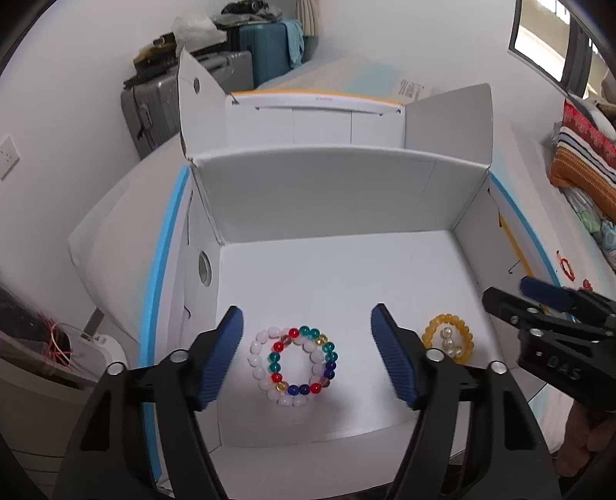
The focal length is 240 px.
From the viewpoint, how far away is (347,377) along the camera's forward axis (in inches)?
7.56

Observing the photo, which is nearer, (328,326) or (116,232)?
(328,326)

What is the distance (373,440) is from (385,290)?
0.517 ft

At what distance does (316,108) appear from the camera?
0.364m

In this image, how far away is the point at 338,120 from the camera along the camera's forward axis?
0.379 meters

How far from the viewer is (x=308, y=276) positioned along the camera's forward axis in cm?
25.1

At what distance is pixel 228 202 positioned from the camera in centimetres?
21.8

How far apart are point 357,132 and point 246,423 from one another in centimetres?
46.4

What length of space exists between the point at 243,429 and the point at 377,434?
120mm

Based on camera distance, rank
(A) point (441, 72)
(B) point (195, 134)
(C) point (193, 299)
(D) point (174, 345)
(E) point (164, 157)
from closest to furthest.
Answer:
(D) point (174, 345)
(C) point (193, 299)
(B) point (195, 134)
(E) point (164, 157)
(A) point (441, 72)

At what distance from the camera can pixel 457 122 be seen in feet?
0.829

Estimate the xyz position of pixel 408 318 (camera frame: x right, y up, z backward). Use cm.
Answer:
(10.9, -7.0, -22.7)

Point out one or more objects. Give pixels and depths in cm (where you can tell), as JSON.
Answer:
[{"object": "white bead bracelet", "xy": [283, 367]}, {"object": "multicolour bead bracelet", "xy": [304, 362]}, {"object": "white box", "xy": [331, 192], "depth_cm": 22.7}]

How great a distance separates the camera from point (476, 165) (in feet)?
0.681

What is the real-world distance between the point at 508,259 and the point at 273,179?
0.897 feet

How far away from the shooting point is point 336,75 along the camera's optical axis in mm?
727

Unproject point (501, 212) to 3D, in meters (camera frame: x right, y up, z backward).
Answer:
(0.228, 0.047, -0.201)

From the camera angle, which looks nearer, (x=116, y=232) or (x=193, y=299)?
(x=193, y=299)
